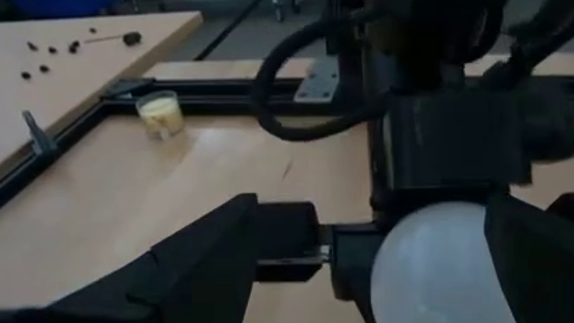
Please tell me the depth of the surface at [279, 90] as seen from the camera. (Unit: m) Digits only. 0.595
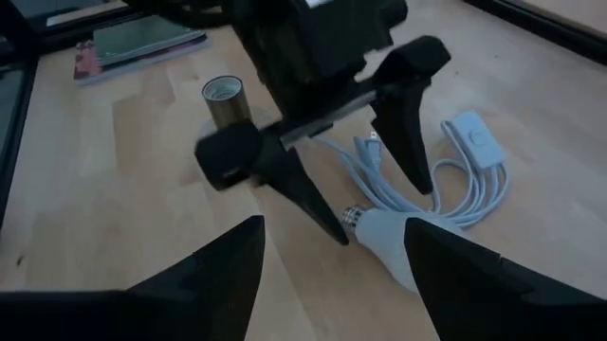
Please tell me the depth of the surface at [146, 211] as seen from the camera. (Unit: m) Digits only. 0.314
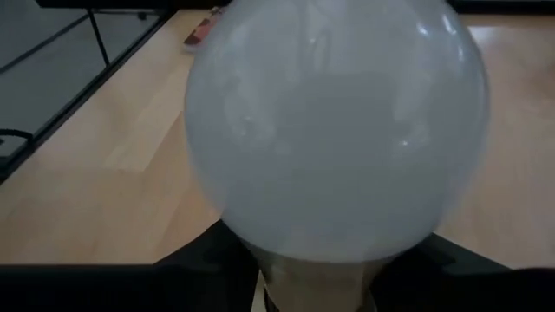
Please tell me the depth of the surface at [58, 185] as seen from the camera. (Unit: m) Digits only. 0.236
